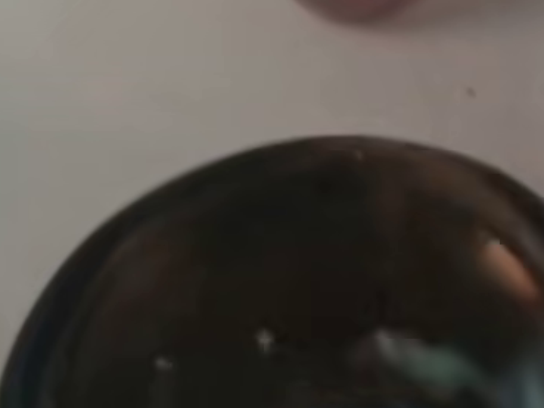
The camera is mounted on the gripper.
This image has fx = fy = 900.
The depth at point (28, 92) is 28cm.
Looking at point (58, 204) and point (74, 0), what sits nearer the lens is point (58, 204).
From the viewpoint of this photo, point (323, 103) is 27cm away.
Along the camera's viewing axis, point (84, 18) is 30cm out.
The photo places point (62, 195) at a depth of 26cm.
